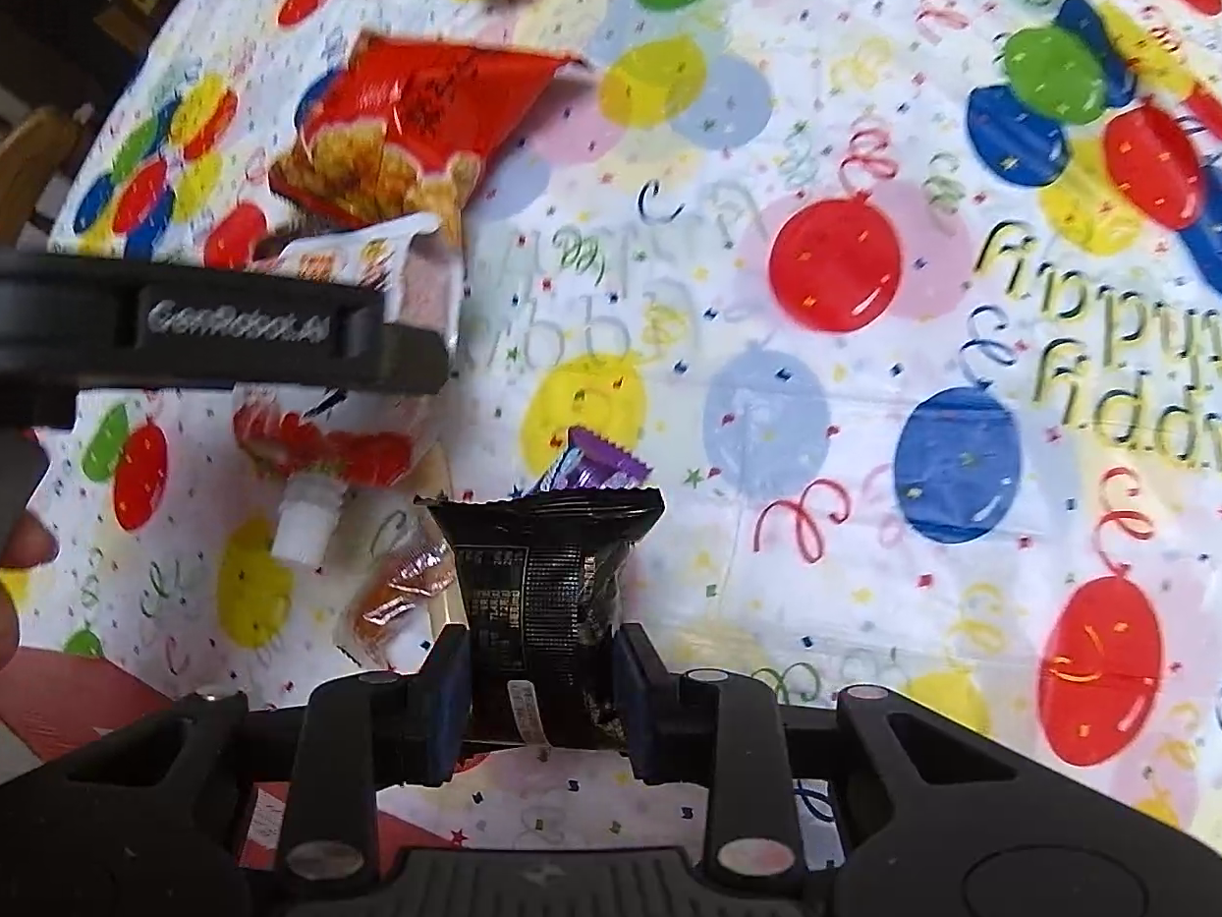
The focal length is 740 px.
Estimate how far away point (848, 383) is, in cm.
20.3
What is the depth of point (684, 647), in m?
0.203
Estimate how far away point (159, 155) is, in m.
0.375
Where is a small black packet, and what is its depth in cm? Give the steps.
Position in the image: (540, 564)
Endpoints: (542, 493), (542, 743)
Size in the image = 743 − 493 = 250 px
Physical size ≈ 4.6 cm
Depth = focal length × physical size ÷ size in the image = 740 × 4.6 ÷ 250 = 13.6 cm
